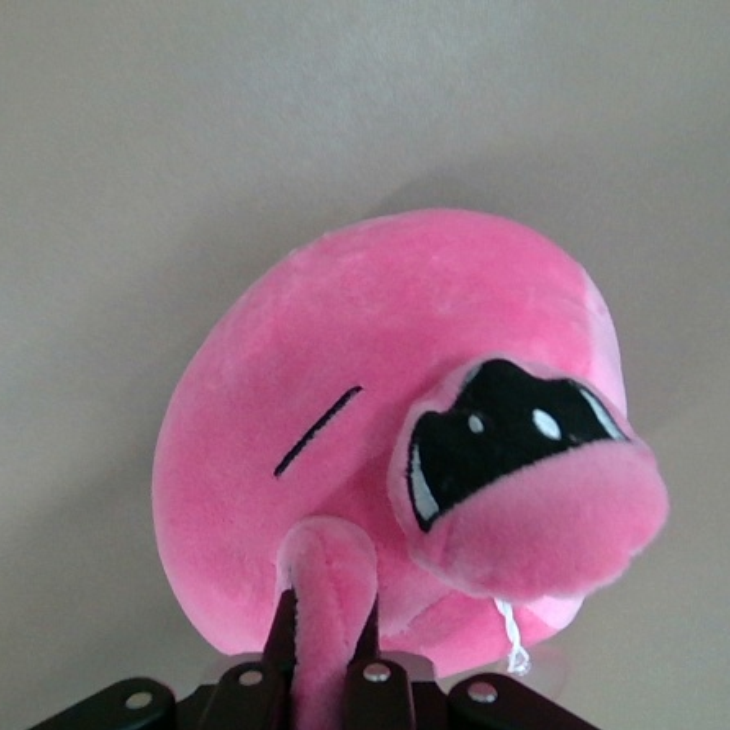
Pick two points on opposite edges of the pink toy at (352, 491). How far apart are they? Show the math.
Physical size ≈ 17.0 cm
Edge pixels: (178, 597), (614, 334)
Size in the image = √((614 - 178)² + (597 - 334)²) = 509 px
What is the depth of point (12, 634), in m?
0.343
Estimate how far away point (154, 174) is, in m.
0.266
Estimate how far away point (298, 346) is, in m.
0.194
